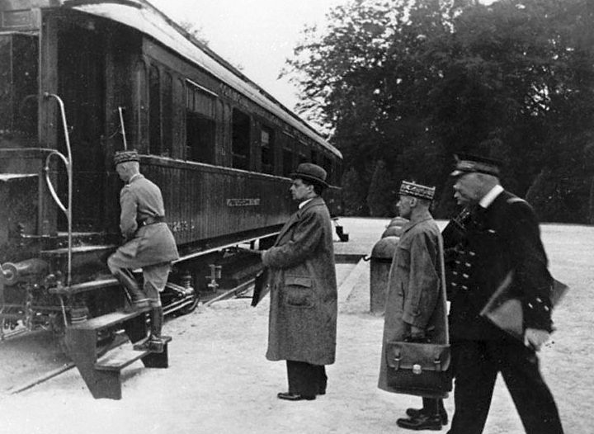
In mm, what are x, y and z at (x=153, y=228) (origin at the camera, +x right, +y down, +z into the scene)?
(-1184, 92, 5880)

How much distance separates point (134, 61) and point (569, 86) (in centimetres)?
551

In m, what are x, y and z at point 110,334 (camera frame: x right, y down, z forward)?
(-1.61, 1.02, 6.15)

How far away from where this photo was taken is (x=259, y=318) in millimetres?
8353

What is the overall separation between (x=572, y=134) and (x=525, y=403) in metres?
7.69

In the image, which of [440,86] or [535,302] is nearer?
[535,302]

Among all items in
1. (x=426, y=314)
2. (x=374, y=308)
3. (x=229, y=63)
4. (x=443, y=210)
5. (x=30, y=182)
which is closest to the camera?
(x=426, y=314)

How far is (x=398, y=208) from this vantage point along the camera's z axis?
465 cm

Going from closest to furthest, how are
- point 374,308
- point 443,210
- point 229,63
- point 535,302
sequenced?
1. point 535,302
2. point 374,308
3. point 229,63
4. point 443,210

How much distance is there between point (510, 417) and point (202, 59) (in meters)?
5.47

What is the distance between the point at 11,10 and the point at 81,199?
5.55 ft

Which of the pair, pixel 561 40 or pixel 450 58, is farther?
pixel 450 58

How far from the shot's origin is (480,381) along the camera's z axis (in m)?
3.73

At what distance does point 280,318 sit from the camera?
5.05 metres

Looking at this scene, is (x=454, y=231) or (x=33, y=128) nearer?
(x=454, y=231)

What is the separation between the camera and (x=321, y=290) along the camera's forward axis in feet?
16.6

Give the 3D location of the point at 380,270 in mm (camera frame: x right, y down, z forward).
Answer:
(1021, 649, 8676)

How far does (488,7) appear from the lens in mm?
9031

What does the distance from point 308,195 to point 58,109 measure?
219cm

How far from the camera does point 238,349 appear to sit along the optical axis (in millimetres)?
6664

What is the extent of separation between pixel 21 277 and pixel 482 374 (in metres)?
3.44

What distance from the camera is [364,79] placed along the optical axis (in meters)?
13.3

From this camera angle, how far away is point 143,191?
582 cm
